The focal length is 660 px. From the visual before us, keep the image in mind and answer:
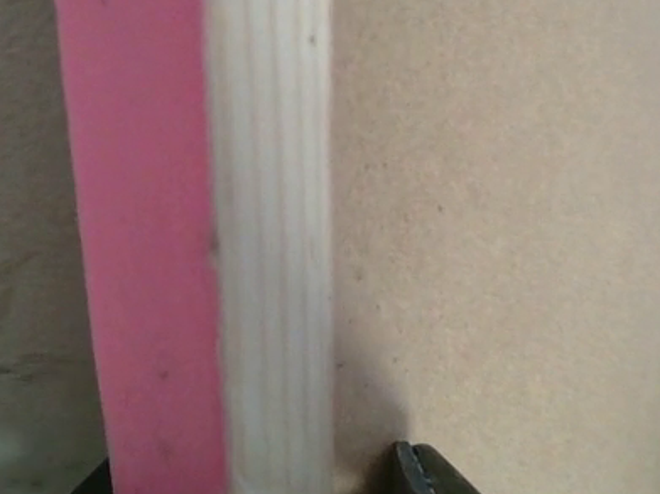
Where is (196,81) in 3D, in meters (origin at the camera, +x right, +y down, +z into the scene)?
(-0.012, -0.015, 0.060)

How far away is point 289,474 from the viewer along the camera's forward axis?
0.244 feet

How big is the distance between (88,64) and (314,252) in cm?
3.1

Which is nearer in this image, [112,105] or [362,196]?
[112,105]

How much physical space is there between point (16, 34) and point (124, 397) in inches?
1.76

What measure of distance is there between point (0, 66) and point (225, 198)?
3.6cm

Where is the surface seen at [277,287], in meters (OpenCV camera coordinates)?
(-0.006, 0.004, 0.069)

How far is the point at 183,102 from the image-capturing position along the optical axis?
0.061 m

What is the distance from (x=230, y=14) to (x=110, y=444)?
48 millimetres

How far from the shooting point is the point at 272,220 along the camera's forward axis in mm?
68

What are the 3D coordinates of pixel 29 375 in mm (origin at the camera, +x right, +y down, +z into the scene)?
(-40, 17, 84)

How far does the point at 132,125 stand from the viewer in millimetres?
64

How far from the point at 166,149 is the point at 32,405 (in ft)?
0.149

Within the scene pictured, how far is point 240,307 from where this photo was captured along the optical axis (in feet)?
0.215

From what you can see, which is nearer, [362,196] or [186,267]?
[186,267]

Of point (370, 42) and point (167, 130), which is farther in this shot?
point (370, 42)

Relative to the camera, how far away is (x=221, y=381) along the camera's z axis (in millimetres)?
65

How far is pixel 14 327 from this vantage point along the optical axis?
82 millimetres

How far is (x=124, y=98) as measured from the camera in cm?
6.4

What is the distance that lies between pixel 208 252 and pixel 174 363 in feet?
0.042

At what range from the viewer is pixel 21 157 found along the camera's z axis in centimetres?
7.8
